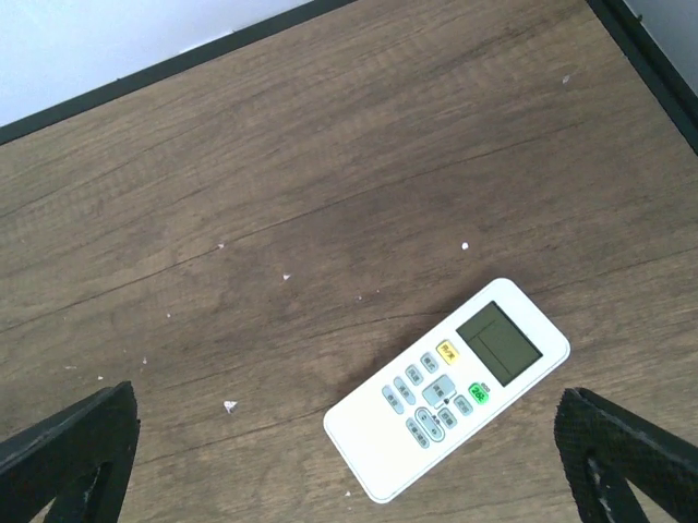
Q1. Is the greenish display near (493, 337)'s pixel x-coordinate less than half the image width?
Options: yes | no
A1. no

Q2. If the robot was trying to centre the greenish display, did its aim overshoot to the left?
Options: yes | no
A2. yes

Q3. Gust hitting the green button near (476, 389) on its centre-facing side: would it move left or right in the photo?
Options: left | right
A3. right

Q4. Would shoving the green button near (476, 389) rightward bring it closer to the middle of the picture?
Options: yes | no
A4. no

